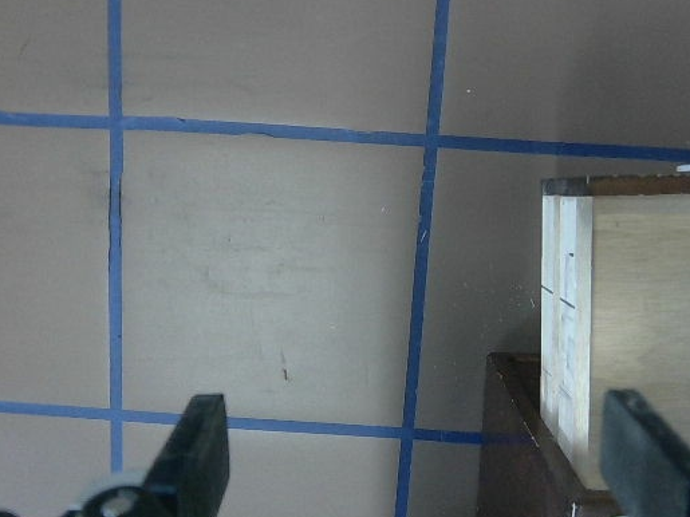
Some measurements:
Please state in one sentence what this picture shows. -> The picture shows a pale grey surface marked with blue lines, with a wooden structure at the right and dark gripper fingers at the lower edge.
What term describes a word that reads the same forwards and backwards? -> A palindrome.
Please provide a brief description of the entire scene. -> A plain, pale grey surface with a few small dark marks is divided by straight blue lines. At the right stands a wooden structure with dark brown parts, a white side and a light tan panel. Two dark, blurred gripper fingers enter the view from the bottom.
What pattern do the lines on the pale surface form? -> The lines form a grid of large rectangles.
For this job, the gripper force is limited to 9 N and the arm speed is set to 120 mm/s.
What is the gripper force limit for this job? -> The gripper force limit is 9 N.
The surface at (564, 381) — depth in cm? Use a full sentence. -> The z-distance from the camera to the surface at (564, 381) is 33.7 centimeters.
